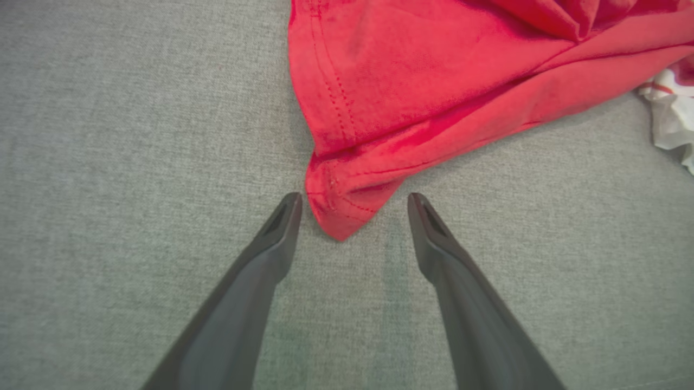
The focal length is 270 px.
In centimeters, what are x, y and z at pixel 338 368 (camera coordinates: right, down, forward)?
(-0.3, 7.1, 10.0)

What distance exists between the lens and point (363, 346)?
103 millimetres

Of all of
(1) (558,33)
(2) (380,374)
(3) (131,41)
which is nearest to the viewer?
(2) (380,374)

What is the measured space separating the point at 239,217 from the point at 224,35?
96 mm

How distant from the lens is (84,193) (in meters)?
0.099

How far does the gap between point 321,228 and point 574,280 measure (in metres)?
0.128

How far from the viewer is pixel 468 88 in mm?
121

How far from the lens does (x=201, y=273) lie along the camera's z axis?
100mm

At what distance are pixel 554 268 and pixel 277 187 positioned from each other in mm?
139

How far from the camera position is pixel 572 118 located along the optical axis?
0.518 feet

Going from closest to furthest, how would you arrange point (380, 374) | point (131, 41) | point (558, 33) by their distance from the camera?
point (380, 374)
point (131, 41)
point (558, 33)

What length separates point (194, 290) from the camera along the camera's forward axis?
3.87 inches

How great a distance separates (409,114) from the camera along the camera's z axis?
0.111 m

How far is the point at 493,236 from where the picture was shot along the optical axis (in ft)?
0.411

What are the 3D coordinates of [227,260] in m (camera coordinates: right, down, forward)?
(-0.047, 0.029, 0.103)

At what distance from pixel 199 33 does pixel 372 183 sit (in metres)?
0.118

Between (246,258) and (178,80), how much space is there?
9.7 centimetres

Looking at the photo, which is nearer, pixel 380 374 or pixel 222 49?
pixel 380 374

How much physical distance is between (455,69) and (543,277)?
0.108 metres

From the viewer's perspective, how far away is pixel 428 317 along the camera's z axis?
0.110 metres

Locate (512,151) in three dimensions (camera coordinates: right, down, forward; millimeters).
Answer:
(89, -18, 141)

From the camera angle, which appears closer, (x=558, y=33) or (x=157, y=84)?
(x=157, y=84)

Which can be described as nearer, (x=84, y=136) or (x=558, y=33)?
(x=84, y=136)
